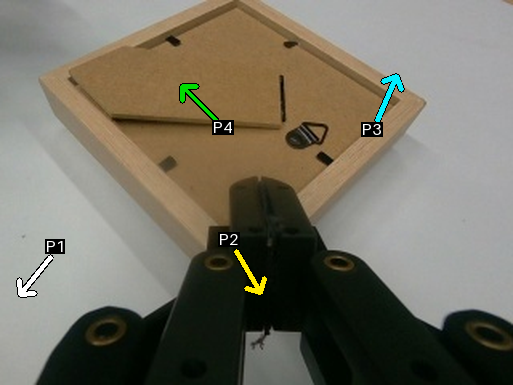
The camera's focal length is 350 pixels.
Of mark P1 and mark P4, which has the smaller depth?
Mark P1.
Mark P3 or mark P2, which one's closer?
Mark P2.
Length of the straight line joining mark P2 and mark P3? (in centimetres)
19.3 cm.
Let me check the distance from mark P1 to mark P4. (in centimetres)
10.2 cm.
